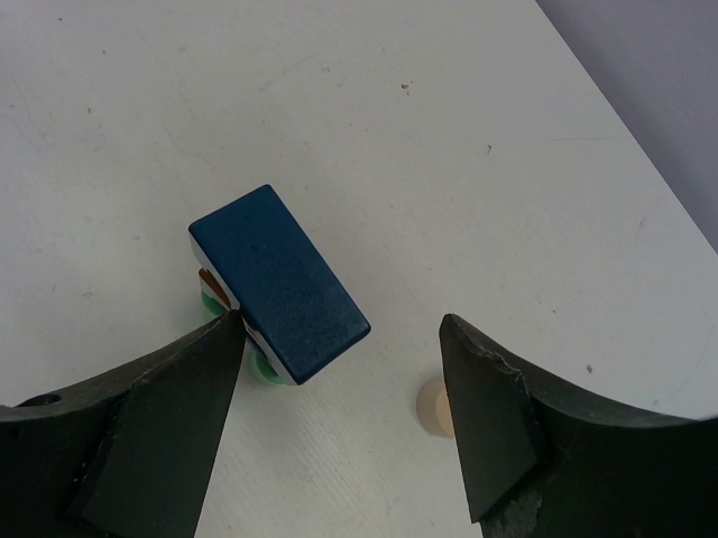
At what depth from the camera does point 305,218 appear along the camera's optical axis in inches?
12.59

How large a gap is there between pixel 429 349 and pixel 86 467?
27.6 cm

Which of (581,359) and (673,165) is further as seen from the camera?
(673,165)

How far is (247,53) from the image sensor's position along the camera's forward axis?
1.106ft

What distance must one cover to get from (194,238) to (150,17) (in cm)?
28.0

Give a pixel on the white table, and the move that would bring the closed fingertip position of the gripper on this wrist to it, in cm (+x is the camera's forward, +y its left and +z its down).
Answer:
(471, 136), offset (23.5, -10.5, -13.9)

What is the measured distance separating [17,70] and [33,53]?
16 millimetres

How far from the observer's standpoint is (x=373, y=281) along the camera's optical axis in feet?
1.063

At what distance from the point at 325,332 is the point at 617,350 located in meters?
0.340

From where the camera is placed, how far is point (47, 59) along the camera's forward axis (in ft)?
0.954

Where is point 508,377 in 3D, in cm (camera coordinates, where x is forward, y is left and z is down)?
(9.1, -3.1, 2.1)

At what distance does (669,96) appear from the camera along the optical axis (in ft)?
1.367

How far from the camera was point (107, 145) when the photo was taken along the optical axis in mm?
289

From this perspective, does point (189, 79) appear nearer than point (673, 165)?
Yes

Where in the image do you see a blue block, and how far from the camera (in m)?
(278, 283), 0.135 m

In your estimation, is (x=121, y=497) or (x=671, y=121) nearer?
(x=121, y=497)

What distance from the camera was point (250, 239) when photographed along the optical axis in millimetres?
136

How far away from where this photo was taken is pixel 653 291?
408 mm

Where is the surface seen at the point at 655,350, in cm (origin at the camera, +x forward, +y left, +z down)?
(39.1, -26.7, 6.7)
